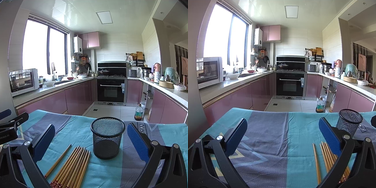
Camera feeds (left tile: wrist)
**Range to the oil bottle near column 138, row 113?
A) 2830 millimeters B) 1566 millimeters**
B

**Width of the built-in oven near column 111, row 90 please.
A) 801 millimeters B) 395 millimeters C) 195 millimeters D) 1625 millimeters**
A

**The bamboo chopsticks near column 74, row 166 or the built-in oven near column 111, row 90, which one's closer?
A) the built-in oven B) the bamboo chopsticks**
B

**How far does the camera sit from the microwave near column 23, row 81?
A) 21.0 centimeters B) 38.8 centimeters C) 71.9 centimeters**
C

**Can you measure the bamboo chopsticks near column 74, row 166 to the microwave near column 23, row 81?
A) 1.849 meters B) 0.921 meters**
B

